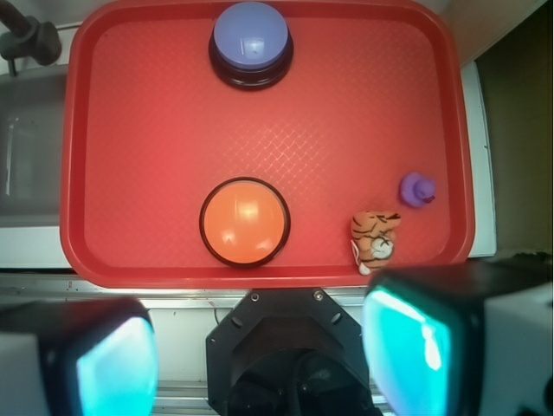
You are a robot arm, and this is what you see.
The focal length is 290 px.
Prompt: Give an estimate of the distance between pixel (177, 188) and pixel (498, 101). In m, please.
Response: ~0.343 meters.

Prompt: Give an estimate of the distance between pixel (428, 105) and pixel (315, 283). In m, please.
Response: ~0.217 meters.

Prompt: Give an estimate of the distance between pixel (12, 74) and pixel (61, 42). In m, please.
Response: ~0.065 meters.

